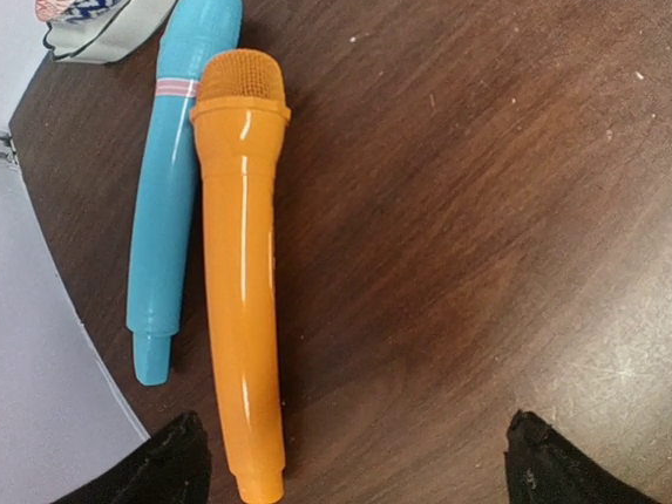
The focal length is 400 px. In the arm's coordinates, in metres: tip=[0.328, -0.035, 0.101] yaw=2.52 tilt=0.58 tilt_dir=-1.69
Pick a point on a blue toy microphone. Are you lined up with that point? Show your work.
Blue toy microphone: pixel (204, 26)
Where the gripper would land: (416, 361)
Error right in the picture ≈ -0.101 m
Error up in the picture ≈ 0.171 m
Picture right, in the arm's axes = (cos(yaw), sin(yaw)) = (cos(2.52), sin(2.52)) = (-0.813, 0.582)
Picture up, in the arm's axes = (-sin(yaw), cos(yaw)) = (-0.582, -0.813)
Move = error right · picture right + error up · picture up = -0.101 · (-0.813, 0.582) + 0.171 · (-0.582, -0.813) = (-0.017, -0.198) m
Target = tip + move = (0.328, -0.035) + (-0.017, -0.198) = (0.311, -0.233) m
Distance to move = √((-0.017)² + (-0.198)²) = 0.199 m
Lined up (within 0.02 m)? 0.199 ≥ 0.02, so no
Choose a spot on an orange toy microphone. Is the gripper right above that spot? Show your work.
Orange toy microphone: pixel (241, 114)
Where the gripper would land: (416, 361)
Error right in the picture ≈ -0.069 m
Error up in the picture ≈ 0.112 m
Picture right, in the arm's axes = (cos(yaw), sin(yaw)) = (cos(2.52), sin(2.52)) = (-0.813, 0.582)
Picture up, in the arm's axes = (-sin(yaw), cos(yaw)) = (-0.582, -0.813)
Move = error right · picture right + error up · picture up = -0.069 · (-0.813, 0.582) + 0.112 · (-0.582, -0.813) = (-0.009, -0.131) m
Target = tip + move = (0.328, -0.035) + (-0.009, -0.131) = (0.319, -0.166) m
Distance to move = √((-0.009)² + (-0.131)²) = 0.131 m
Lined up (within 0.02 m)? 0.131 ≥ 0.02, so no
